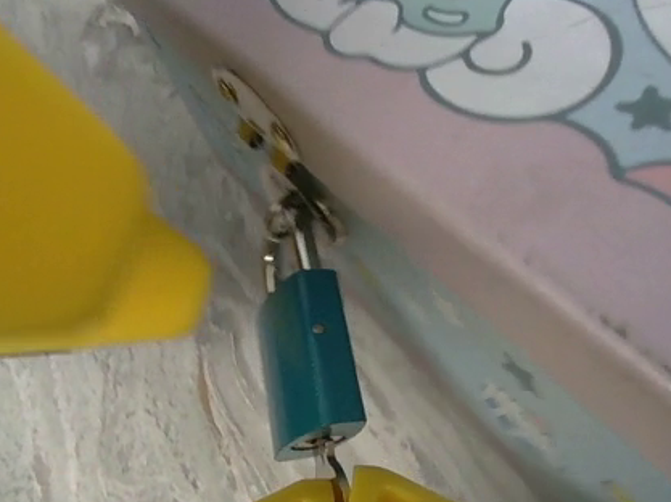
- distance from camera to the point at [36, 31]: 32.0 cm
- distance from camera to the point at [256, 362]: 17.0 cm
- distance from camera to the point at [539, 218]: 6.5 cm
- distance from camera to the point at [409, 412]: 14.7 cm
